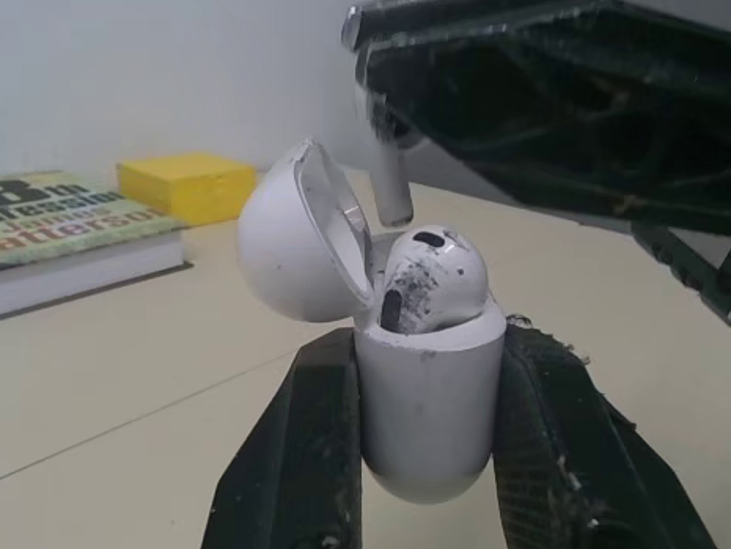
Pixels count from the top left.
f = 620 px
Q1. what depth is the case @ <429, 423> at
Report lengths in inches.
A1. Depth: 3.0 in.

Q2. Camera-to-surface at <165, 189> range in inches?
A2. About 21.8 in from the camera.

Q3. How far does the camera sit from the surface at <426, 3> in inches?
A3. The depth is 3.0 in.

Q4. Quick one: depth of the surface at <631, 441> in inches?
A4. About 2.5 in from the camera.

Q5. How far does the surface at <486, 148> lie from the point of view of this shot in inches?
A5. That's 3.0 in.

